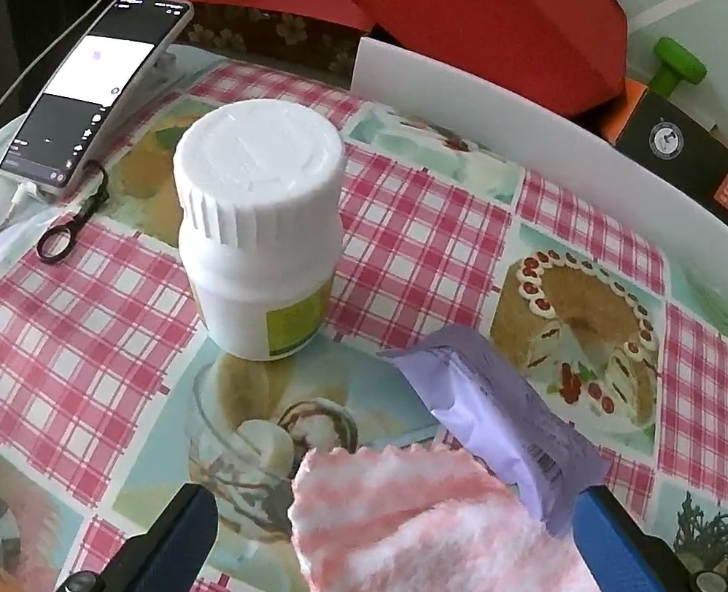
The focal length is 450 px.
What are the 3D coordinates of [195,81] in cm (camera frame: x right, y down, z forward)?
(-12.9, -16.7, 29.8)

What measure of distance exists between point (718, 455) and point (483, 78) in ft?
1.03

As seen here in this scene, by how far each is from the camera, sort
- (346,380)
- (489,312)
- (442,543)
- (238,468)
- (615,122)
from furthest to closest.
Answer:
1. (615,122)
2. (489,312)
3. (346,380)
4. (238,468)
5. (442,543)

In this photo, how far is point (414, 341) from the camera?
0.695ft

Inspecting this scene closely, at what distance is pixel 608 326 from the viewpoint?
23.7 cm

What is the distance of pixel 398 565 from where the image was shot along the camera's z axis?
137mm

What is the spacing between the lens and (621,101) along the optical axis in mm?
284

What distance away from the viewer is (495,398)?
0.519 ft

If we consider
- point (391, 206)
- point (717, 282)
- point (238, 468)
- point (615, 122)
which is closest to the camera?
point (238, 468)

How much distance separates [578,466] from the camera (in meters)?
0.15

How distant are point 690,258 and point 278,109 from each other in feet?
1.17

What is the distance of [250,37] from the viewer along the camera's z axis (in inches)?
18.56

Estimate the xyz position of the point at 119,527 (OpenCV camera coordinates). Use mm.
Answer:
(-100, 88, 143)

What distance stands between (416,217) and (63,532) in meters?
0.24

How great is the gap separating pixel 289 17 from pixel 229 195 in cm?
44.3

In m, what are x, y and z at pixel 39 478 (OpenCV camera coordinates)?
(-0.142, 0.071, 0.144)

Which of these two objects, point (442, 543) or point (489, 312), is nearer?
point (442, 543)

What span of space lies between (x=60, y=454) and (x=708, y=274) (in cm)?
47.4

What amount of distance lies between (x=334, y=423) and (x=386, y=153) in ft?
0.57

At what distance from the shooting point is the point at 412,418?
191mm

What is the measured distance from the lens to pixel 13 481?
0.14 metres

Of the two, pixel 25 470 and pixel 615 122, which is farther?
pixel 615 122

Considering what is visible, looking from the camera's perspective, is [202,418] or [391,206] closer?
[202,418]
